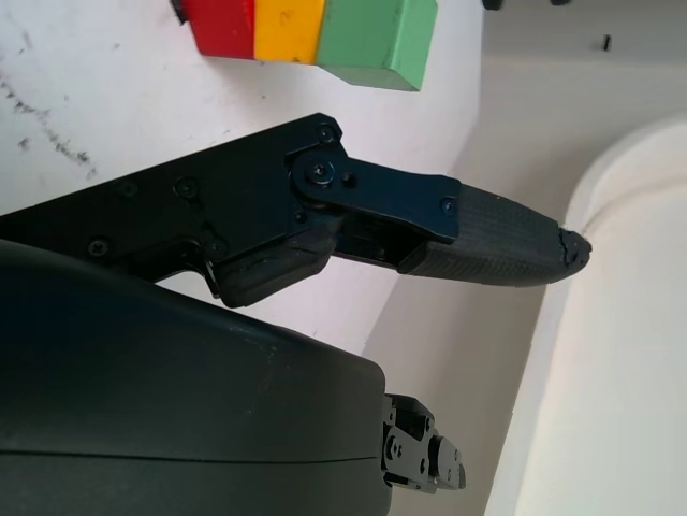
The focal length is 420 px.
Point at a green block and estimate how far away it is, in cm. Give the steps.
Location: (376, 42)
Edges: (321, 34), (428, 46)
Apparent size = √((428 - 321)² + (46 - 34)²) = 108 px
Physical size ≈ 6.0 cm
Distance from the camera = focal length · physical size / apparent size = 420 · 6.0 / 108 = 23.3 cm
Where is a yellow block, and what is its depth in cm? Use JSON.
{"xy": [287, 24], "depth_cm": 23.3}
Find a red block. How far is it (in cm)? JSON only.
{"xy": [222, 24], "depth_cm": 25.4}
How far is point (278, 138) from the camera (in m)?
0.089
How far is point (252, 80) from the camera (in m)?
0.330
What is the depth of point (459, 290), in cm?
71.1
